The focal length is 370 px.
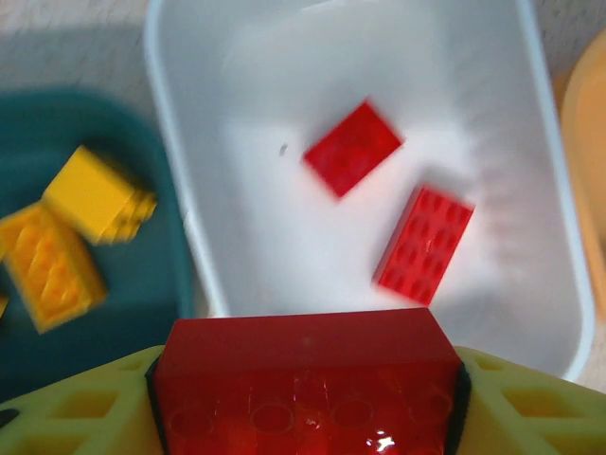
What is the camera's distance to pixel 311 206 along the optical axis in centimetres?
22.4

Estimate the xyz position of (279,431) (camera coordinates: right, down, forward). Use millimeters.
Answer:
(-5, 40, 73)

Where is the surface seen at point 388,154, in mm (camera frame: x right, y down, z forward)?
(46, -42, 200)

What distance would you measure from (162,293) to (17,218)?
0.089m

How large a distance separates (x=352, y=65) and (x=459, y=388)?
194 millimetres

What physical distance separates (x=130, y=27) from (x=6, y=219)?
133mm

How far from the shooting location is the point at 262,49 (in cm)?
21.8

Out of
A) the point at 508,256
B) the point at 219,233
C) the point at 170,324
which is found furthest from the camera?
the point at 170,324

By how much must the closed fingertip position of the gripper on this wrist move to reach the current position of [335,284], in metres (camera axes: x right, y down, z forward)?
(0.018, -0.002, 0.133)

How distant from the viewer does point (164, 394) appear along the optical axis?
7.1 centimetres

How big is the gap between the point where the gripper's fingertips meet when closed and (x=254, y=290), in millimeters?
134

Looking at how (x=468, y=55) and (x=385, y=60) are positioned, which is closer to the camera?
(x=468, y=55)

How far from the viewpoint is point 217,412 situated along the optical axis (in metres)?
0.072

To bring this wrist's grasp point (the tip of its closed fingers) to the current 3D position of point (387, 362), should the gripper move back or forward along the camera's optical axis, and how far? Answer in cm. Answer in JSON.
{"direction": "back", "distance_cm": 2.1}

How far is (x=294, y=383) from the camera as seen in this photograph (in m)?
0.071

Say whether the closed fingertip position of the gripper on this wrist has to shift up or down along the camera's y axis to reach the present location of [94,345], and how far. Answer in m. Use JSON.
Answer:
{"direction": "down", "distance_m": 0.037}

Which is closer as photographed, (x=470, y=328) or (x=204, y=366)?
(x=204, y=366)

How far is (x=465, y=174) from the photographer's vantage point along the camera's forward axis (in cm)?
21.8

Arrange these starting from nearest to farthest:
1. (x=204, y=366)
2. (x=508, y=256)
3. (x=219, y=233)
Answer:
(x=204, y=366)
(x=219, y=233)
(x=508, y=256)

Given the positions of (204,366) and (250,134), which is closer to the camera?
(204,366)

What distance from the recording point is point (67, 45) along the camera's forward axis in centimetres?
22.4

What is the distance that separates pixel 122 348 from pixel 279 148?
0.157 m

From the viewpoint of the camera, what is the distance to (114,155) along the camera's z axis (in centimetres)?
22.1

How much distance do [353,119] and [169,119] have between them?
0.308 ft

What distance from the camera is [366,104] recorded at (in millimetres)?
198

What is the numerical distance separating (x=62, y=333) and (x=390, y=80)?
0.255 meters

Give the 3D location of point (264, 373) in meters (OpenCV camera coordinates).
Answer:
(-0.008, 0.027, 0.070)
